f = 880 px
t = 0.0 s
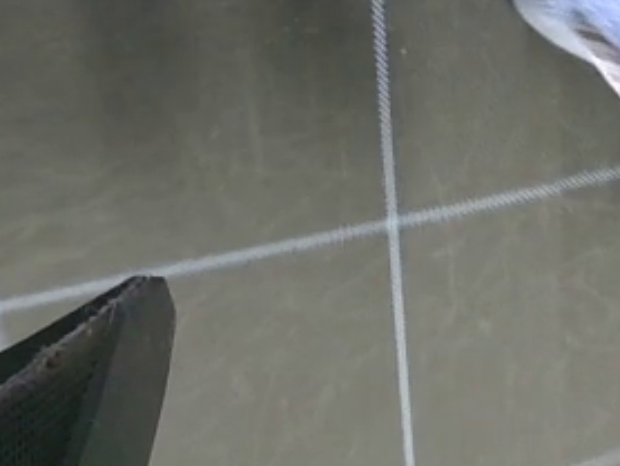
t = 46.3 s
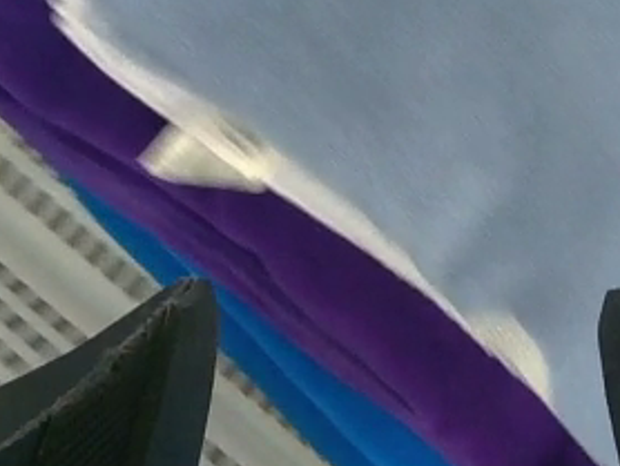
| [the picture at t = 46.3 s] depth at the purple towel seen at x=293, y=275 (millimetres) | 289 |
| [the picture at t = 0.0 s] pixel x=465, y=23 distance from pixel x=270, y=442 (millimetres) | 130 |
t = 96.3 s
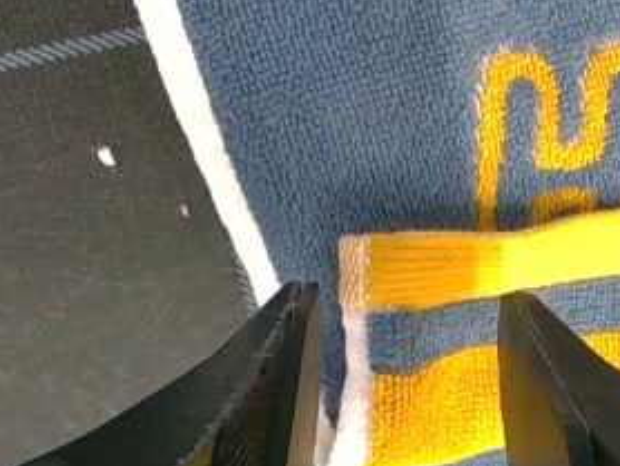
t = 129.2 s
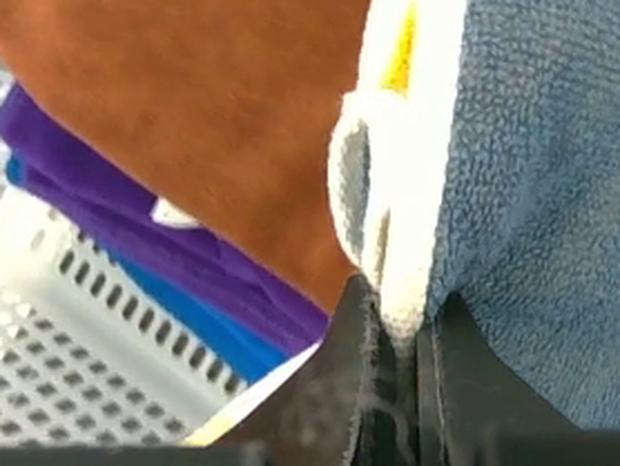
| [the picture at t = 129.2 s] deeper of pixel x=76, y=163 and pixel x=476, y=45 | pixel x=76, y=163 |
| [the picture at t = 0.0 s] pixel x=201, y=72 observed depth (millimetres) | 214 |
